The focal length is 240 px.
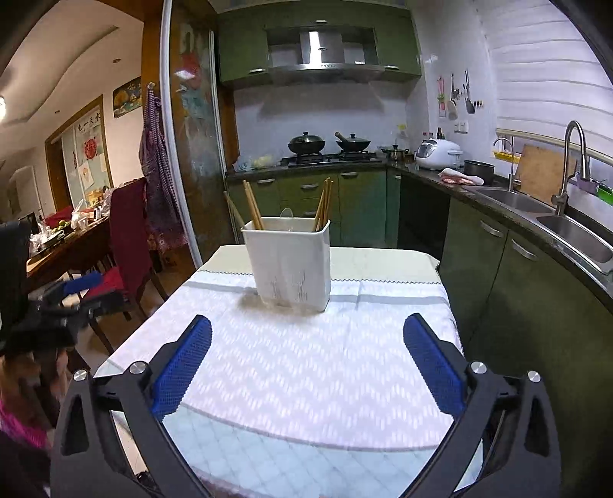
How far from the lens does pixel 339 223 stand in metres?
1.94

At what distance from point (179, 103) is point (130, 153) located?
176.8 centimetres

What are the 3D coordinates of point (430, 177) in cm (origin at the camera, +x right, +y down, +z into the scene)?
(69.4, -41.7, 111.7)

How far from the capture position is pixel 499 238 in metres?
0.62

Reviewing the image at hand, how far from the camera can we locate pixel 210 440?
0.683 feet

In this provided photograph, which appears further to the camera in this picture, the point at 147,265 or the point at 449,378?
the point at 147,265

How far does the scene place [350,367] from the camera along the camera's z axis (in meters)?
0.30

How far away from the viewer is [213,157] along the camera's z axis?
60.76 inches

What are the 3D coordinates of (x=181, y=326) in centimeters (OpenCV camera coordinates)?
(-24.1, 14.5, 40.4)

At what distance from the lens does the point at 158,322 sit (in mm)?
414

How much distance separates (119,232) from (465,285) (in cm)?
165.1

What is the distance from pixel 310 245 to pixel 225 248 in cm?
44.3

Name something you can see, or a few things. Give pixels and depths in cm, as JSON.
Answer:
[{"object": "holder", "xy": [289, 262], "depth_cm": 38.3}]

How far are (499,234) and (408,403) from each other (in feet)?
2.37

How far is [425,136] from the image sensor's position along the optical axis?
5.522 feet

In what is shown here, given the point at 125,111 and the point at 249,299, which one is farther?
the point at 125,111

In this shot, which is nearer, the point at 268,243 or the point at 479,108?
the point at 268,243

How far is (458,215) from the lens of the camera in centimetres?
88.5
